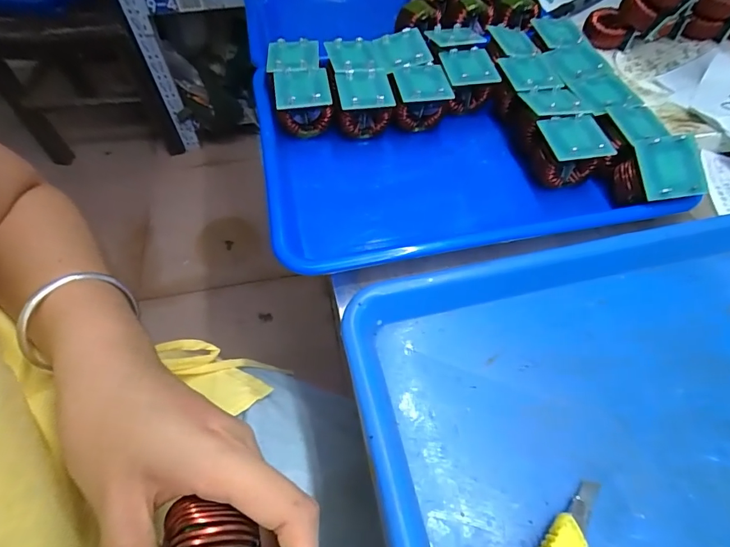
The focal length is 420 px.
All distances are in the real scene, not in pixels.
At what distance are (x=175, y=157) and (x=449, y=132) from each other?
138.5 centimetres

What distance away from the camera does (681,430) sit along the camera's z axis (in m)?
0.246

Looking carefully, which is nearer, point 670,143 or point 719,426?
point 719,426

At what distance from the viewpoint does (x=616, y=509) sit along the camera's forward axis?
22.1cm

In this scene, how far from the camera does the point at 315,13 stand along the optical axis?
0.597 meters

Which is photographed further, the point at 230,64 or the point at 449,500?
the point at 230,64

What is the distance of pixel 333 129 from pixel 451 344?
0.227 m

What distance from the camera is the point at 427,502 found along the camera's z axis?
0.221 metres

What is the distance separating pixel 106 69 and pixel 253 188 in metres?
0.597

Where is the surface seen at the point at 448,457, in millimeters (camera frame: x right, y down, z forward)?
(47, 104, 235)

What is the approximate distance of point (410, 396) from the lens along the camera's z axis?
25.2 centimetres

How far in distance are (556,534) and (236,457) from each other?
160 mm

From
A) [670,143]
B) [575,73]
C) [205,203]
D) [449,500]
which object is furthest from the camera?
[205,203]

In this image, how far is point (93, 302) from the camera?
218 mm

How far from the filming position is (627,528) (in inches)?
8.53

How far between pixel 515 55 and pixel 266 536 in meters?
0.414

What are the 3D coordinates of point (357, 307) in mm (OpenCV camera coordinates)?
(-5, 21, 254)

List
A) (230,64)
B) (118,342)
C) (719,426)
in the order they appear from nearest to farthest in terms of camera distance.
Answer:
(118,342), (719,426), (230,64)

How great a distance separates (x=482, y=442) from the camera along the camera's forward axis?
0.240 meters

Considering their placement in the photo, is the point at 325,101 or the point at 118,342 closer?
the point at 118,342

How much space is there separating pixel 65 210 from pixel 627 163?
0.411m

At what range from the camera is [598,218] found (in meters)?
0.303

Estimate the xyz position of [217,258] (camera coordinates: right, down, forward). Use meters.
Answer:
(-0.442, -0.044, 1.250)
